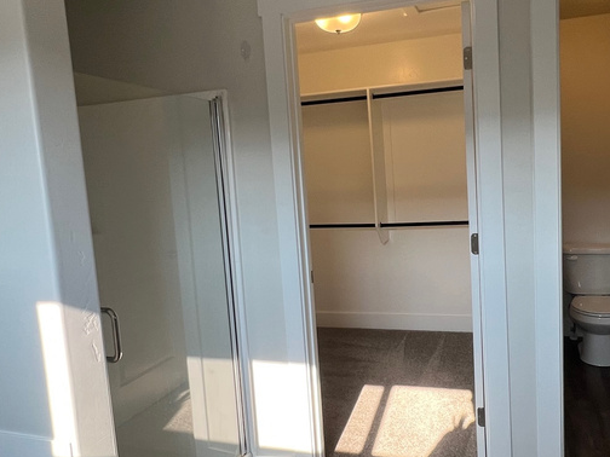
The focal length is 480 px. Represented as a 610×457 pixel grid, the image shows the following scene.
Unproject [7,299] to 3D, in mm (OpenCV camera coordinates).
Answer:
(-717, 175, 1320)

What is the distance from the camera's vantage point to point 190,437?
87.2 inches

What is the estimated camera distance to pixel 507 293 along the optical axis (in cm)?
173

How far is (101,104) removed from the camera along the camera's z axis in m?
1.95

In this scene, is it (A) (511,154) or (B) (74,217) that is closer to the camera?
(B) (74,217)

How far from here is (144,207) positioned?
2114mm

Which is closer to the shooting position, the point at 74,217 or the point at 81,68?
the point at 74,217

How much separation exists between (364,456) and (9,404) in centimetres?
157

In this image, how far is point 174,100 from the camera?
6.98ft

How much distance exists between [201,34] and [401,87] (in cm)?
201

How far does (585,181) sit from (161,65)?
9.70ft

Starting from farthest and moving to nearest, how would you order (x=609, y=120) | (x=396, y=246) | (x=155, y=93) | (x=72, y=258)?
(x=396, y=246) → (x=609, y=120) → (x=155, y=93) → (x=72, y=258)

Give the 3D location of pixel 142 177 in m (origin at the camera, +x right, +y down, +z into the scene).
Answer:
(-0.64, -0.21, 2.09)

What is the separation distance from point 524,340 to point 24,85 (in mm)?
1732

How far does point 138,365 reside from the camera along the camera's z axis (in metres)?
2.16

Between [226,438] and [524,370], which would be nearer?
[524,370]

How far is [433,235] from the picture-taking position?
12.9ft

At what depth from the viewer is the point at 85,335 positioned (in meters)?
1.31

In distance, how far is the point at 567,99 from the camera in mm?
3312

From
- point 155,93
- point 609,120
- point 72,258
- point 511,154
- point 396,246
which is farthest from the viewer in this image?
point 396,246

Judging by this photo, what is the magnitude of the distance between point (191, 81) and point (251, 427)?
156 centimetres

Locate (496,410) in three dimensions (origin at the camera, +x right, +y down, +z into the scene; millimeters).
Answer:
(763, 710, 1803)

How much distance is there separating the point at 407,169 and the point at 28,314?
3.13 metres
